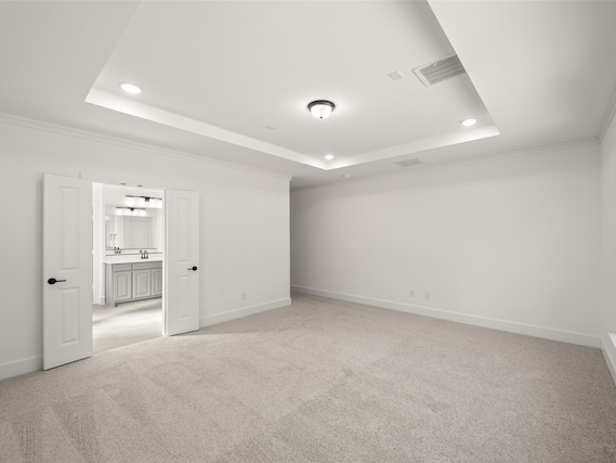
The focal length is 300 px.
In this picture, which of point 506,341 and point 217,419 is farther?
point 506,341

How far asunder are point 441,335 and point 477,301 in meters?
1.01

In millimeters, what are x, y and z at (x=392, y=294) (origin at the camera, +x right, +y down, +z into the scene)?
(1658, 1223, 5804)

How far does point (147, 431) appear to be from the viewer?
2.23 metres

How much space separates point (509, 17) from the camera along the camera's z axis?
5.68ft

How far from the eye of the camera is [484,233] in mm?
4676

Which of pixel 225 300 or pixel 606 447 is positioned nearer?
pixel 606 447

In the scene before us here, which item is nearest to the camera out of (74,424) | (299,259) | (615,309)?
(74,424)

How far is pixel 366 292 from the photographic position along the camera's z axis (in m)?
6.23

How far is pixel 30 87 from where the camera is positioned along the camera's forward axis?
8.50 ft

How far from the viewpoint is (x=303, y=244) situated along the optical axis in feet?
25.0

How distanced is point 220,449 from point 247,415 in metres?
0.38

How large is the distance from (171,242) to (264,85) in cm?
268

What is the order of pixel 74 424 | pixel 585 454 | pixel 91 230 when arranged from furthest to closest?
pixel 91 230
pixel 74 424
pixel 585 454

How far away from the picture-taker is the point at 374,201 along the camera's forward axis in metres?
6.11

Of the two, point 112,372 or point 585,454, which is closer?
point 585,454

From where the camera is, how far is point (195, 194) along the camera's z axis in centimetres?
464

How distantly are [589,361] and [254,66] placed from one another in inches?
184

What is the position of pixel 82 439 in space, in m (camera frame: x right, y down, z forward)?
(-1.57, 1.46, 2.16)

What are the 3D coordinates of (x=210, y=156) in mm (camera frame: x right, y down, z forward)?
(-1522, -1175, 4779)

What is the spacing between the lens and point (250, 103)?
322 cm

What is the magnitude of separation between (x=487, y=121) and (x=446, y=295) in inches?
111

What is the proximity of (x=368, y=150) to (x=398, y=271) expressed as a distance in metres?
2.37
